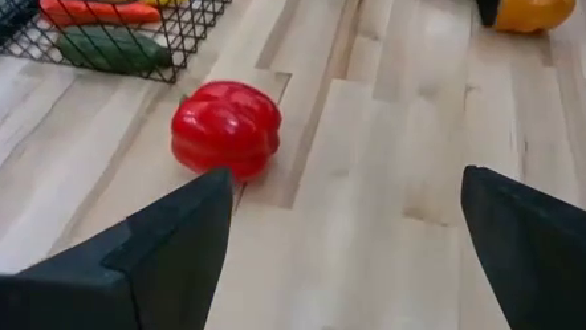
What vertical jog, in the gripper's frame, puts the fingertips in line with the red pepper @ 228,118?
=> Down: 6.3cm
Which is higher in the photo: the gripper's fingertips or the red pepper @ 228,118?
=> The red pepper @ 228,118
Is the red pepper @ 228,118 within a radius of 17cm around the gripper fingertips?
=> Nope
